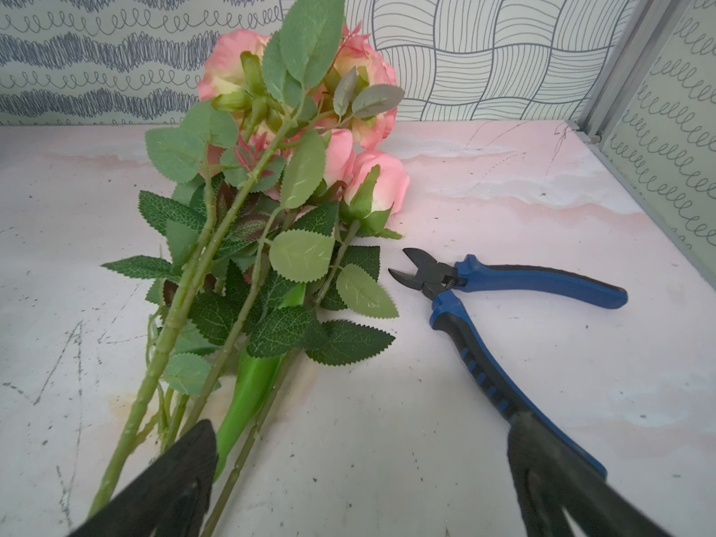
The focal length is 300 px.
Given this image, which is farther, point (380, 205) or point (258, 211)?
point (380, 205)

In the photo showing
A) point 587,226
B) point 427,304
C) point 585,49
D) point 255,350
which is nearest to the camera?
point 255,350

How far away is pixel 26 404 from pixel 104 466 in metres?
0.066

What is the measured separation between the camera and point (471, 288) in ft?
0.688

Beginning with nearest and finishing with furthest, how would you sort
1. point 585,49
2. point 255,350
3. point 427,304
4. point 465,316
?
point 255,350 → point 465,316 → point 427,304 → point 585,49

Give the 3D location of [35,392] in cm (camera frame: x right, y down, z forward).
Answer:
(-18.9, 6.7, 17.7)

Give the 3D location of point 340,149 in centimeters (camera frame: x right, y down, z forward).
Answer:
(-1.2, -7.8, 21.0)

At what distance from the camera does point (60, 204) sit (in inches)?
11.09

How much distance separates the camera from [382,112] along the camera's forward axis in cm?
22.7

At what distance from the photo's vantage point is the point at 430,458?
15.5 centimetres

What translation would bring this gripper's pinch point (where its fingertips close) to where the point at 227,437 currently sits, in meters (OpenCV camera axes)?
(-0.062, 0.025, 0.046)

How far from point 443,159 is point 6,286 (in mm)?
387

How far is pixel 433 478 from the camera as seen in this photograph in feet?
0.491

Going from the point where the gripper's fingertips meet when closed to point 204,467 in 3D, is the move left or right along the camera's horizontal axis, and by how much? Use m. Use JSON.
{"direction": "left", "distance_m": 0.046}

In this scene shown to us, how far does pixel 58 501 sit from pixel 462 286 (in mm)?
244

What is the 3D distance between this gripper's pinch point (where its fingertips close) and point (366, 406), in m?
0.078

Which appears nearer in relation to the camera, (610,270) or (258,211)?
(258,211)

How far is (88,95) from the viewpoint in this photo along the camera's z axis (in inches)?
15.10

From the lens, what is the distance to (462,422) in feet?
0.540

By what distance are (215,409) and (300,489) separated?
0.204 feet

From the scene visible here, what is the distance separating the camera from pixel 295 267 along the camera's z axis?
0.162m

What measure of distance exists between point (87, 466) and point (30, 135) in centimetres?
41.0

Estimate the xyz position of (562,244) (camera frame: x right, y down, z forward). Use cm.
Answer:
(16.6, -1.9, 24.4)

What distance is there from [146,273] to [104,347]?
9.0 cm

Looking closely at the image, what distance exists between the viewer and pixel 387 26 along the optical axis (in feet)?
1.081

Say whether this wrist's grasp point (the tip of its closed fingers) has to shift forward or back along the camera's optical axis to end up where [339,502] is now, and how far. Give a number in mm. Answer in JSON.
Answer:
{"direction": "forward", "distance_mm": 48}

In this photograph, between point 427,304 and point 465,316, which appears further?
point 427,304
